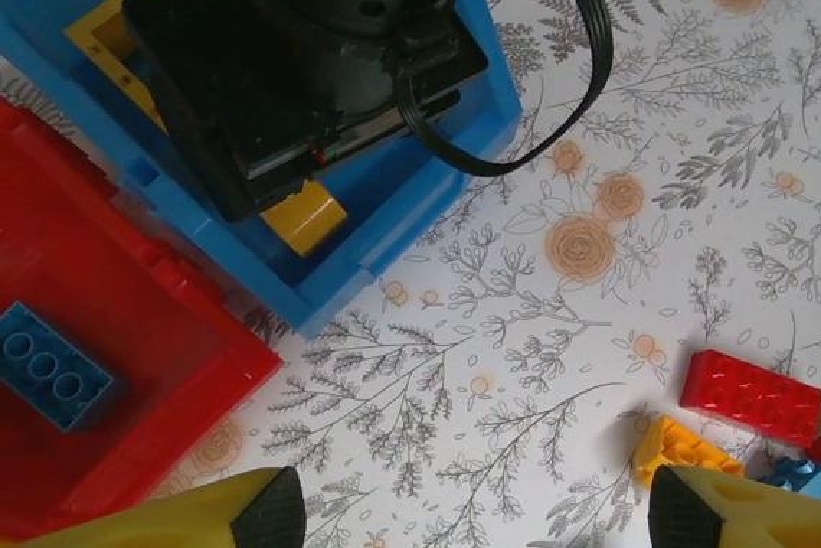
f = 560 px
- An arm moving in from the image's left side grabs the first object it reaches horizontally. Which is it, the blue lego at 43,367 or the red lego at 725,387?
- the blue lego
- Which would be the incorrect pick if the instruction was 'take the one on the left in this view', the red lego at 725,387 or the blue lego at 43,367?
- the red lego
